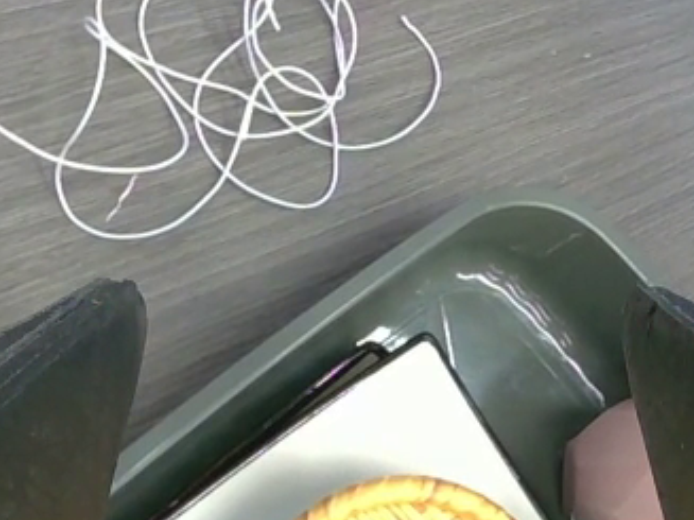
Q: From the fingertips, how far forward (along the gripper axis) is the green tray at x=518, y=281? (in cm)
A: 13.8
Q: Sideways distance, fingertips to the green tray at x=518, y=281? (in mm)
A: 59 right
